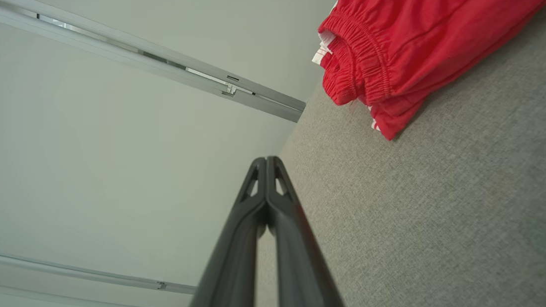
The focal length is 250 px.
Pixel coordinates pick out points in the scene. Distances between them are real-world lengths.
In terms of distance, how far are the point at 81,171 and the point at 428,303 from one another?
0.884 m

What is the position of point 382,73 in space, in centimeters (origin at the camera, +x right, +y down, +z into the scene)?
(8.3, -6.1, 18.8)

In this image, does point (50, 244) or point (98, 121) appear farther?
point (50, 244)

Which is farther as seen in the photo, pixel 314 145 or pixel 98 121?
pixel 98 121

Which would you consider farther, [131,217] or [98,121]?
[131,217]

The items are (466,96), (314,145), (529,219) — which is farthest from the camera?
(314,145)

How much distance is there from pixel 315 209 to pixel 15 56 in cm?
80.3

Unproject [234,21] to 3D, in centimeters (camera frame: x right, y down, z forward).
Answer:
(-9.3, -32.6, 58.3)

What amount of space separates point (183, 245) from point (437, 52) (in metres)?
0.966

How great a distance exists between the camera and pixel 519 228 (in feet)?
0.420

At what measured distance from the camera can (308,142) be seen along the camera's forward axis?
0.360 meters

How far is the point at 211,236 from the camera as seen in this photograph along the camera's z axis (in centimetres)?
91.0

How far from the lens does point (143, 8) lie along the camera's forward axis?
53.3cm

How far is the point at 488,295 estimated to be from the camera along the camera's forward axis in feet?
0.436

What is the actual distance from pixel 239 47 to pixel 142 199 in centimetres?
58.3

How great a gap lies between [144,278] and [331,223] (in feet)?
3.337

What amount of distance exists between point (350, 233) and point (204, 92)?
56.0cm

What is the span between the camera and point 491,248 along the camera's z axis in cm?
13.7

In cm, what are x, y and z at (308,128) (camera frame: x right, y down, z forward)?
(5.4, -3.8, 37.4)

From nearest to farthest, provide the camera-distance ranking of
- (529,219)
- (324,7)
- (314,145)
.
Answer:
(529,219)
(314,145)
(324,7)

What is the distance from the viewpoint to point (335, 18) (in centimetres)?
22.7

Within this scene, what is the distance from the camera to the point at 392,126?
0.208m

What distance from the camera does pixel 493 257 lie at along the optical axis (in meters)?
0.135
